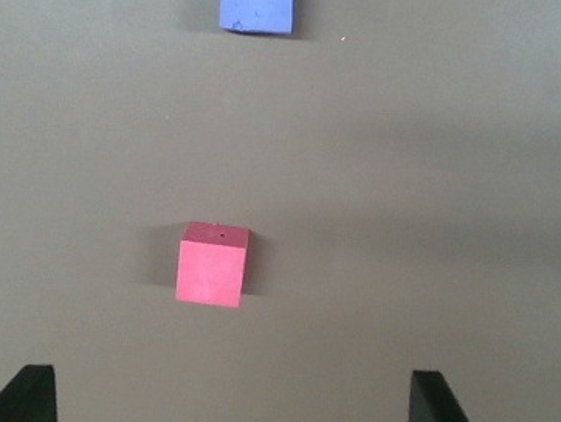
to line up with the red-pink cube at column 213, row 249, should the gripper go left or right?
Left.
Advancing 0.9 metres: do the gripper fingertips stop short of the red-pink cube at column 213, row 249?
No.
